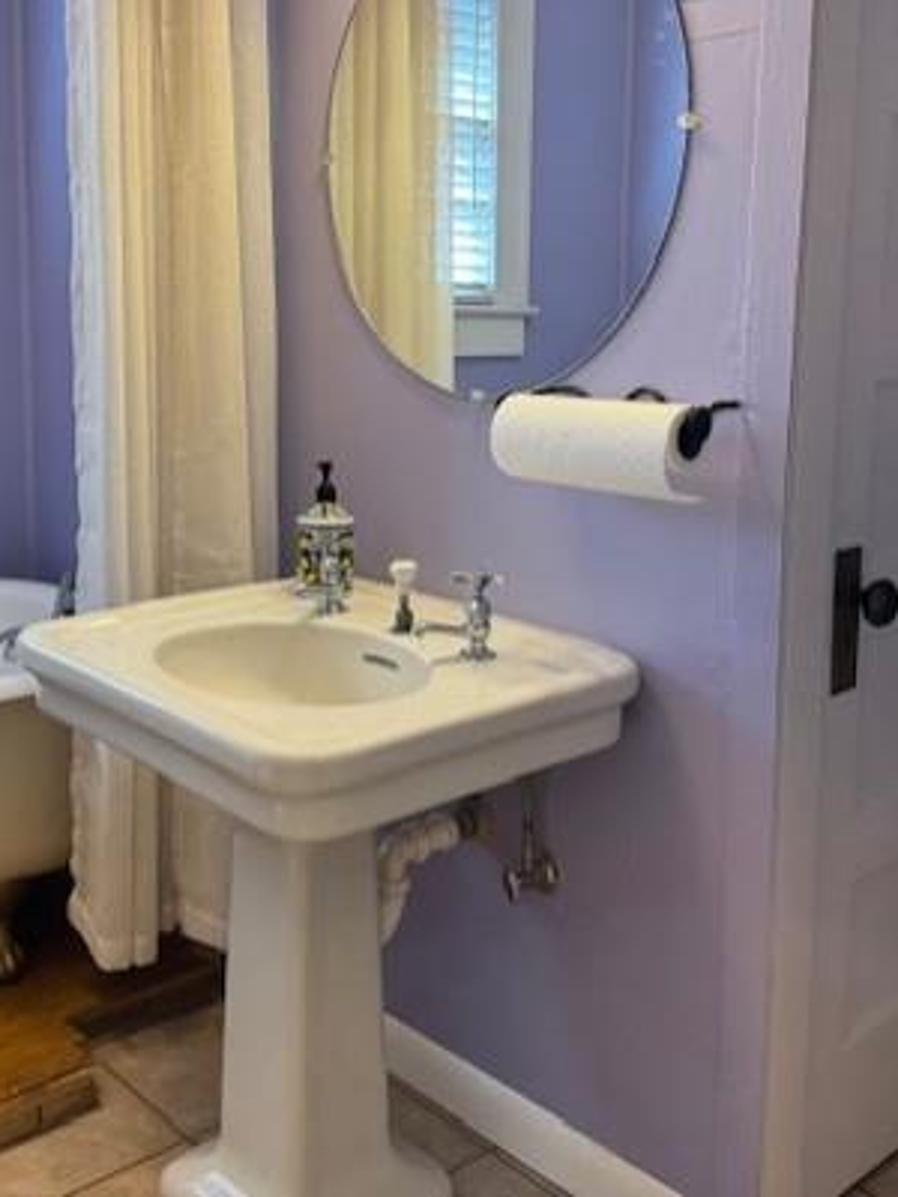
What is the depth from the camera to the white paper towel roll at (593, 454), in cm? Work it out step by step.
Edge pixels: (489, 447), (693, 463)
Actual span across the view ≈ 24.1 cm
Apparent span = √((693 - 489)² + (463 - 447)²) = 205 px
Focal length ≈ 1340 px
Distance from the camera = focal length × actual span / apparent span = 1340 × 24.1 / 205 = 157.5 cm
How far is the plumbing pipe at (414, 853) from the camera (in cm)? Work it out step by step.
Edge pixels: (479, 801), (379, 923)
Actual span across the view ≈ 20.5 cm
Apparent span = √((479 - 379)² + (923 - 801)²) = 158 px
Distance from the camera = focal length × actual span / apparent span = 1340 × 20.5 / 158 = 173.9 cm
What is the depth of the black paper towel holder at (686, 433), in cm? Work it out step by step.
Edge pixels: (498, 398), (712, 430)
Actual span across the view ≈ 24.9 cm
Apparent span = √((712 - 498)² + (430 - 398)²) = 216 px
Distance from the camera = focal length × actual span / apparent span = 1340 × 24.9 / 216 = 154.5 cm
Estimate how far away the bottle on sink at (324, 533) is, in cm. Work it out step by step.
Edge pixels: (324, 459), (324, 588)
Actual span across the view ≈ 19.0 cm
Apparent span = 588 - 459 = 129 px
Distance from the camera = focal length × actual span / apparent span = 1340 × 19.0 / 129 = 197.4 cm
